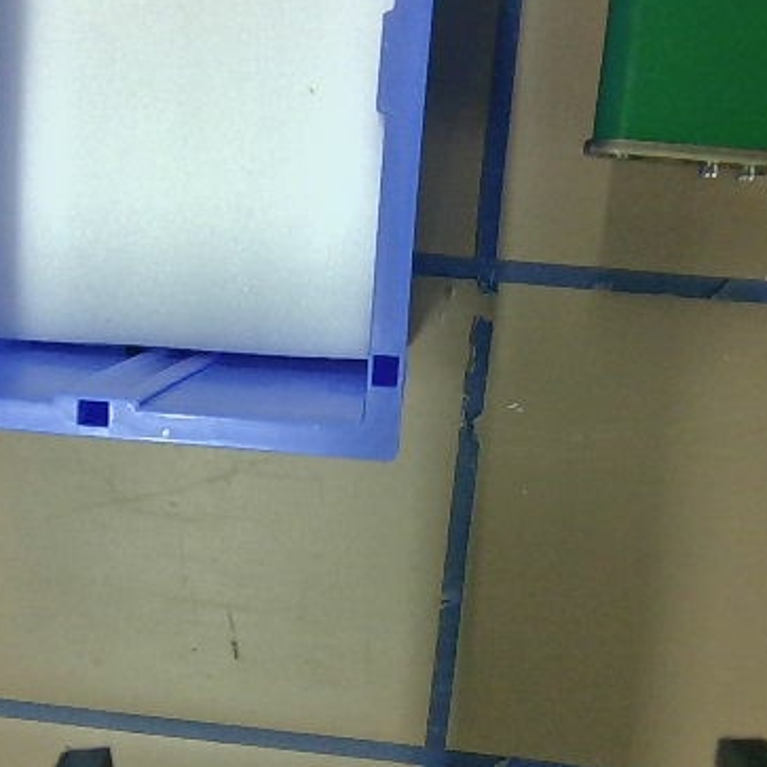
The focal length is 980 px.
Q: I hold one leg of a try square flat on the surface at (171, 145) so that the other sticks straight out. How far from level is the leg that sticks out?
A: 88°.
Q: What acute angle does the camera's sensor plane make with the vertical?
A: 82°.
